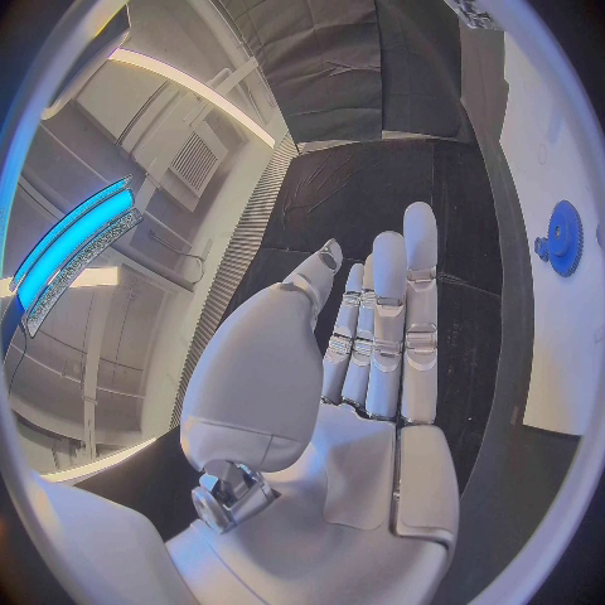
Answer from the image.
sensor-to-surface at (449, 359) distance = 52 cm
the surface at (323, 163) z distance from camera = 103 cm
the surface at (367, 148) camera distance = 87 cm
the surface at (156, 250) distance from viewpoint = 147 cm
depth of the surface at (332, 125) = 89 cm
measured depth of the surface at (197, 303) = 140 cm
sensor-to-surface at (299, 164) distance = 116 cm
measured distance the surface at (367, 148) to the surface at (156, 250) = 217 cm
